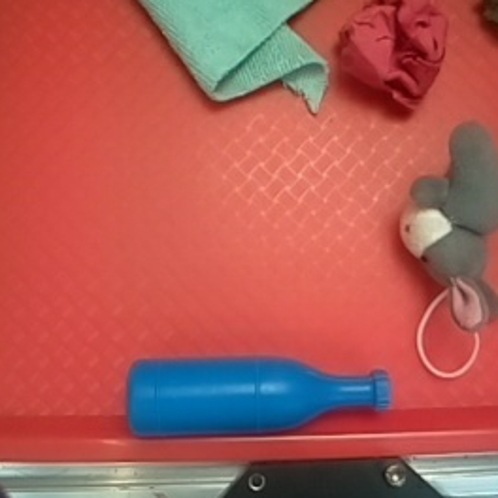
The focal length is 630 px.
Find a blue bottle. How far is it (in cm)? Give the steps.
Location: (244, 397)
Endpoints: (128, 399), (390, 393)
Apparent span = √((390 - 128)² + (399 - 393)²) = 262 px
Physical span ≈ 10.8 cm
Distance from the camera = focal length × physical span / apparent span = 630 × 10.8 / 262 = 26.0 cm
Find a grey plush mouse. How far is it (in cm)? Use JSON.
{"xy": [461, 215], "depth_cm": 25.9}
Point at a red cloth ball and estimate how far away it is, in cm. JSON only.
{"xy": [395, 40], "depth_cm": 26.8}
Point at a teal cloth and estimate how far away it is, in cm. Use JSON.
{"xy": [212, 0], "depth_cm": 29.4}
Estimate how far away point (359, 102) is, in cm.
29.8
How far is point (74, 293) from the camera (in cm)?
28.5
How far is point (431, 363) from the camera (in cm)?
28.8
